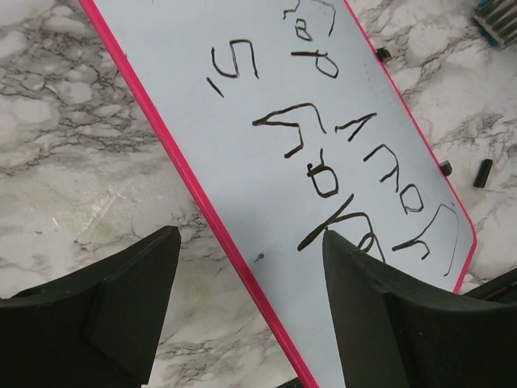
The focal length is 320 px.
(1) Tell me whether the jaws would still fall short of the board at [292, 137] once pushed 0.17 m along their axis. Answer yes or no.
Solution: No.
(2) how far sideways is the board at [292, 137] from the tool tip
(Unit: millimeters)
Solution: 29 mm right.
